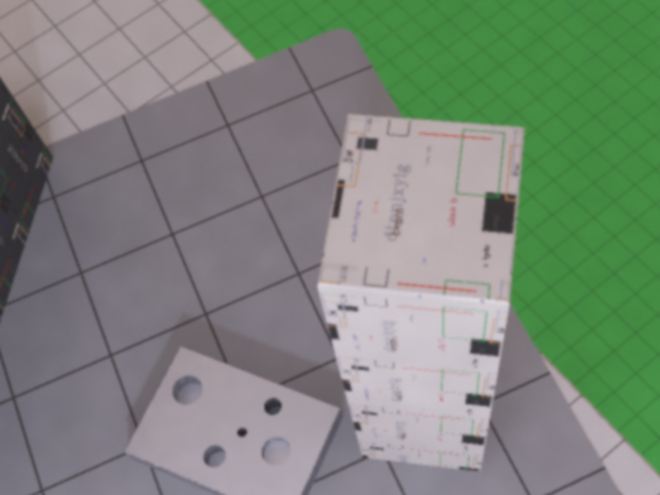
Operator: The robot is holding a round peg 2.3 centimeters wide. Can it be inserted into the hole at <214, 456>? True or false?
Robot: false
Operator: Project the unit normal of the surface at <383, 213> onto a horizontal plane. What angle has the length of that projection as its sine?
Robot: 0 degrees
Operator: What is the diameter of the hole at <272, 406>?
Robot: 1.0 centimeters
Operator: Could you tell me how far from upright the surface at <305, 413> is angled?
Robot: 90 degrees
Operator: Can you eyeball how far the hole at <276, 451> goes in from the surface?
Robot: 0.7 centimeters
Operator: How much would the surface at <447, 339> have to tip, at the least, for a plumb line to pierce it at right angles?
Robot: 90 degrees
